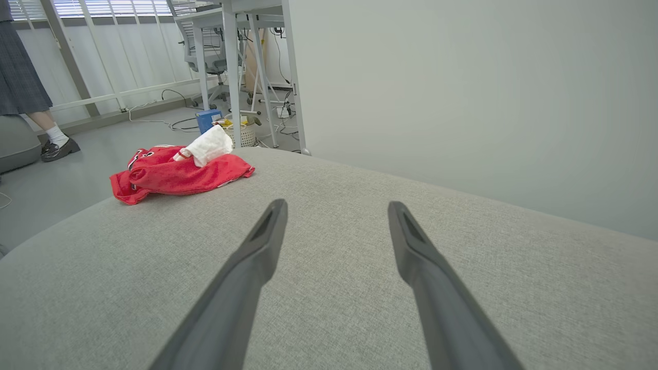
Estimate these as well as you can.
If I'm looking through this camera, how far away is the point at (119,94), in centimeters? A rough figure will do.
Roughly 234 cm.
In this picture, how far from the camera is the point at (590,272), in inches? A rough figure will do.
It's roughly 9 in from the lens.
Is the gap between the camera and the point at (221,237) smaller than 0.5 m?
Yep.
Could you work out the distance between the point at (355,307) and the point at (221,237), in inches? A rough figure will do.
Approximately 7 in.
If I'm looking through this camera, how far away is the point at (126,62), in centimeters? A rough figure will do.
It's about 232 cm away.
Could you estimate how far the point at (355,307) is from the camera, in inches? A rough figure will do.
The point at (355,307) sits about 8 in away.
